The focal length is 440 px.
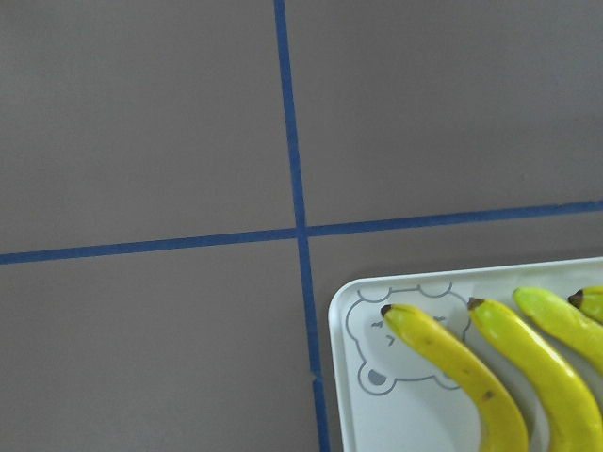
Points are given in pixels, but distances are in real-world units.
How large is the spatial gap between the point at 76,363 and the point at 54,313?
0.174 feet

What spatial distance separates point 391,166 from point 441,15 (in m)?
0.147

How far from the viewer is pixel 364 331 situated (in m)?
0.405

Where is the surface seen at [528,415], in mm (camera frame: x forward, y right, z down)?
(398, 206, 171)

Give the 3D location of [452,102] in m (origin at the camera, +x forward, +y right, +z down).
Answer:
(0.403, 0.139, -0.116)

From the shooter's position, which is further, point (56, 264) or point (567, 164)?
point (56, 264)

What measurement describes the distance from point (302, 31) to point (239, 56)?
0.210ft

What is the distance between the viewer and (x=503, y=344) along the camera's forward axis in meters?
0.368

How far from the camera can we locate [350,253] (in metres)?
0.408

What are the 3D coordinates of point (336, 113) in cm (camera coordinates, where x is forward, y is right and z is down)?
(41.0, 3.3, -10.8)

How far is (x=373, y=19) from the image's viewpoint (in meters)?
0.409

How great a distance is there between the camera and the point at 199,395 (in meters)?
0.414

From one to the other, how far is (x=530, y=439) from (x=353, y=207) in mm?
266

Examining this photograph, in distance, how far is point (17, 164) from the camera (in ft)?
1.403

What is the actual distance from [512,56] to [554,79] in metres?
0.044

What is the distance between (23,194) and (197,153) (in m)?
0.177

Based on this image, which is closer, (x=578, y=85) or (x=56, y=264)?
(x=578, y=85)

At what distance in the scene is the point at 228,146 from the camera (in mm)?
416

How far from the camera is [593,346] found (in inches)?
14.39

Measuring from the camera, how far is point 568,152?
0.397 metres
